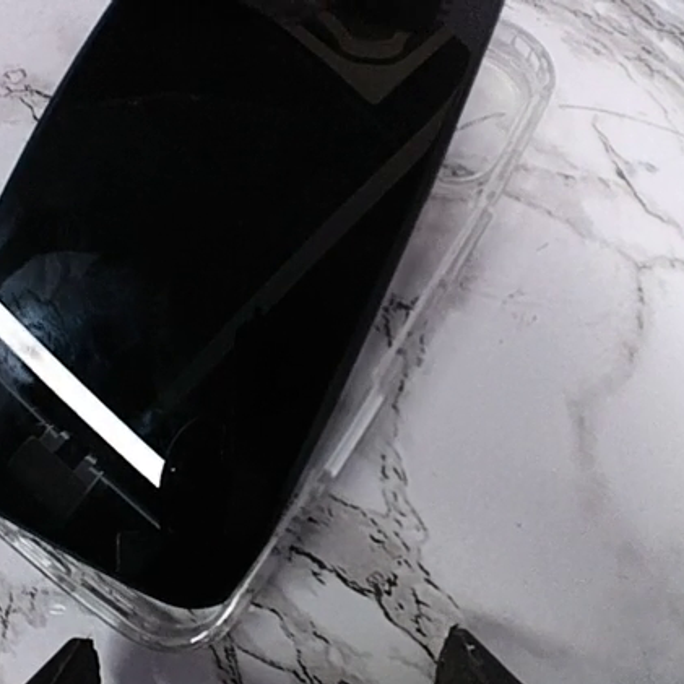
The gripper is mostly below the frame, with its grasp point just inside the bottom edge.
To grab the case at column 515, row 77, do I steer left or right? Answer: The case at column 515, row 77? right.
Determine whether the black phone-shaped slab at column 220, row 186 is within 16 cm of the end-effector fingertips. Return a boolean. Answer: True
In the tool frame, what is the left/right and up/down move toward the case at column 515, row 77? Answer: Move 0.060 m to the right and 0.106 m up.
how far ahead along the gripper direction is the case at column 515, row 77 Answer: 0.071 m more.
